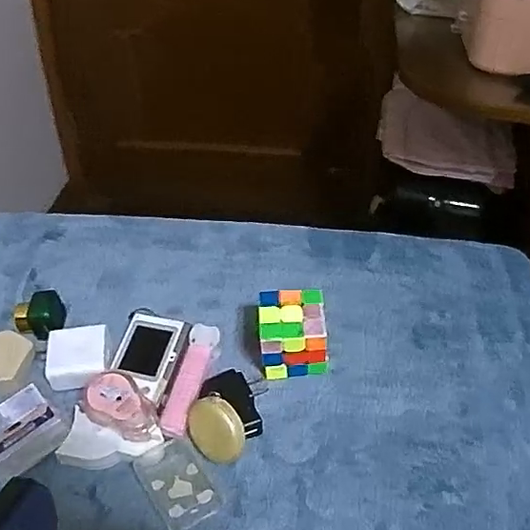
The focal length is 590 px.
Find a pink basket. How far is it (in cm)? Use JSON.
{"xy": [514, 34], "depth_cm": 80.3}
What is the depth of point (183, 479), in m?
0.442
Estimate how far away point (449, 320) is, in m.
0.556
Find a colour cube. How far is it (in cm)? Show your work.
Position in the image: (292, 318)
Endpoints: (289, 290), (295, 376)
Apparent span = sqrt((295 - 289)^2 + (376 - 290)^2) = 86 px
Physical span: about 7.3 cm
Distance = focal length * physical span / apparent span = 590 * 7.3 / 86 = 50.1 cm
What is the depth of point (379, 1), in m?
1.206
